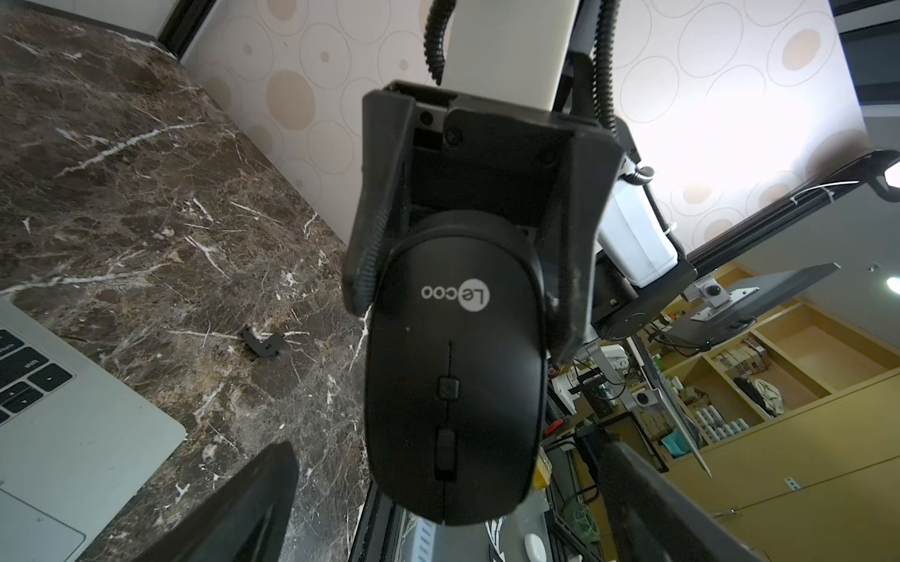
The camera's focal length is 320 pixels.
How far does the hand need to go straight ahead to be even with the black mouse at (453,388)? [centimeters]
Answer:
0.8 cm
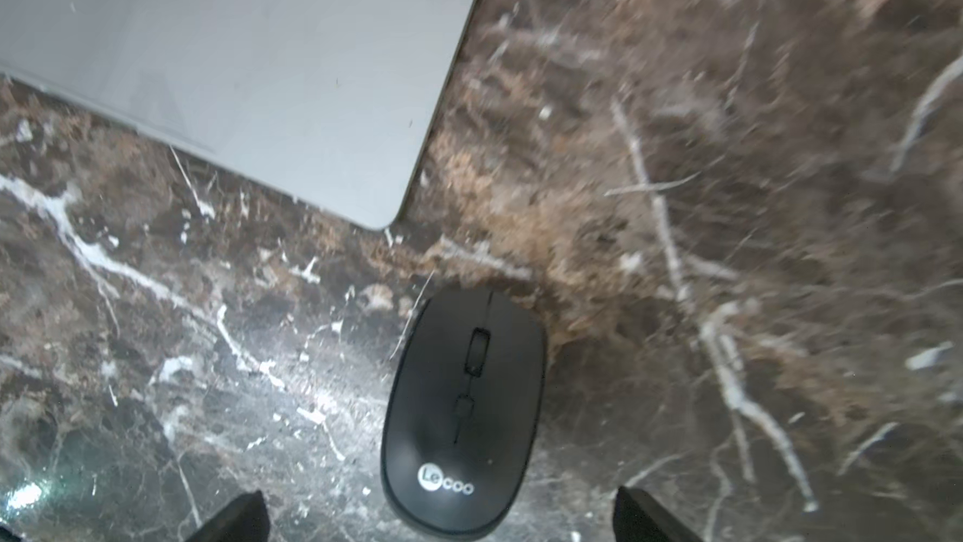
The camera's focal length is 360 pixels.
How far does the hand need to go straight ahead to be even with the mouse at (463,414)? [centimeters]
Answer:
4.2 cm
